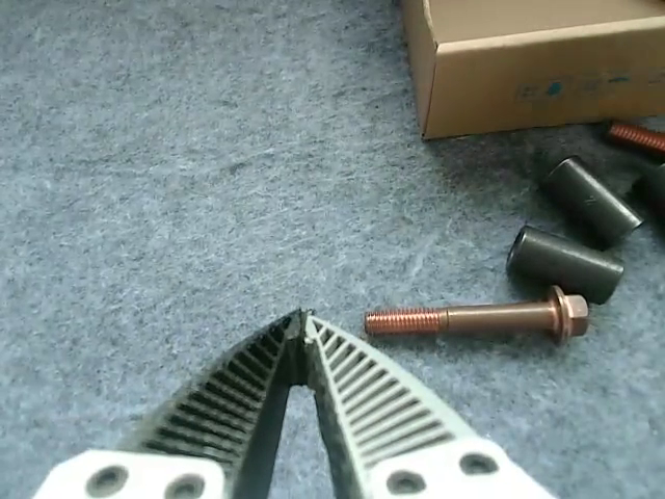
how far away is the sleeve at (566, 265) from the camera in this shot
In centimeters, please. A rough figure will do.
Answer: Estimated at 16 centimeters.
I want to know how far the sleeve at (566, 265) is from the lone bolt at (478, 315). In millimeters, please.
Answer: About 34 millimeters, straight-line.
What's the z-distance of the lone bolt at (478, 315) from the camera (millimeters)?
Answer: The lone bolt at (478, 315) sits about 163 millimeters away.
